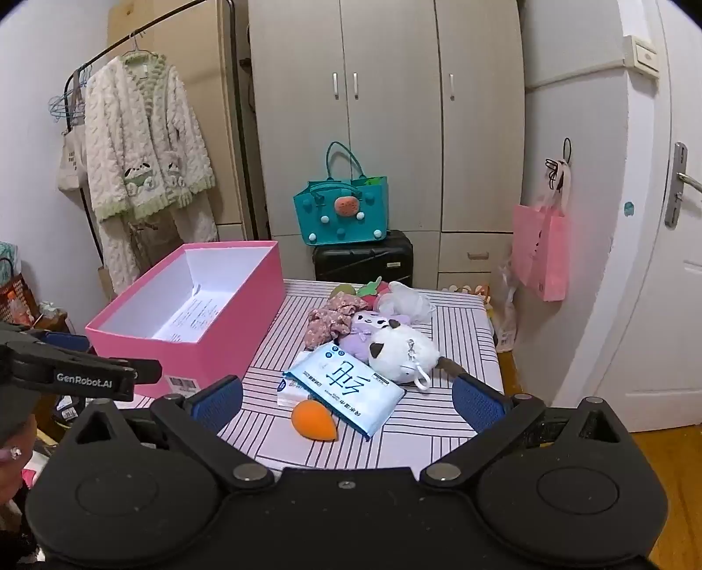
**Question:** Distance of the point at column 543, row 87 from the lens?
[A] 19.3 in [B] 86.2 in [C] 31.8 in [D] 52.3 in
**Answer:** [C]

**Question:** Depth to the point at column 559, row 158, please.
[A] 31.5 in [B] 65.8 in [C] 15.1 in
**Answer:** [A]

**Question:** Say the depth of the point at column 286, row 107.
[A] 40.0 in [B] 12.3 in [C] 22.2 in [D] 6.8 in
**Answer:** [A]

